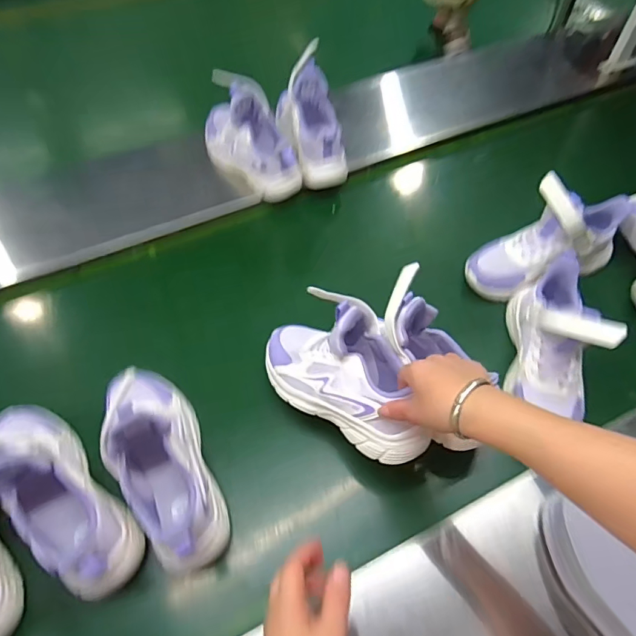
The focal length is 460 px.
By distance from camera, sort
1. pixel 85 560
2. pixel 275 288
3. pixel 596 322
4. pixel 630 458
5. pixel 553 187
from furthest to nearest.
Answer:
pixel 275 288 > pixel 553 187 > pixel 596 322 > pixel 85 560 > pixel 630 458

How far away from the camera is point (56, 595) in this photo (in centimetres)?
46.4

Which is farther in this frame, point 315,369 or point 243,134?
point 243,134

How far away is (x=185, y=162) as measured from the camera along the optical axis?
836 millimetres

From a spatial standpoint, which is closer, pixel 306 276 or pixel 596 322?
pixel 596 322

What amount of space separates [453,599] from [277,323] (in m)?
0.44

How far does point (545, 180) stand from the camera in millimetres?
611

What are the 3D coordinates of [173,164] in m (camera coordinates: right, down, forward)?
(-0.264, -0.280, 0.834)

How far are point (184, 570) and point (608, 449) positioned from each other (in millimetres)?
398

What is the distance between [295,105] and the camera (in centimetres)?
75.2

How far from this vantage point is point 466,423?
36.8cm

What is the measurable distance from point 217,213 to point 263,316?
214mm

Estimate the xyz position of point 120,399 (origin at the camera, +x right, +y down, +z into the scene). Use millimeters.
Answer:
(-193, 80, 447)

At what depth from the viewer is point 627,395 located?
609 mm

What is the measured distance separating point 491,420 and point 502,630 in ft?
1.39

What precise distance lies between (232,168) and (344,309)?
1.451ft

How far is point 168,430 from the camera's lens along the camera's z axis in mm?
470

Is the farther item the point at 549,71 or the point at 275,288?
the point at 549,71

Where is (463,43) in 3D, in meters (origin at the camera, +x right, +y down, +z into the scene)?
(0.790, -1.487, 2.478)

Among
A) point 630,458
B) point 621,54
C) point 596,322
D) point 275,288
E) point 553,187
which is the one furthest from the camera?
point 621,54

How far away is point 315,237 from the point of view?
0.78 metres

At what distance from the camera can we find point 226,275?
28.00 inches

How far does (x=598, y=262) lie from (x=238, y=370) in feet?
1.85
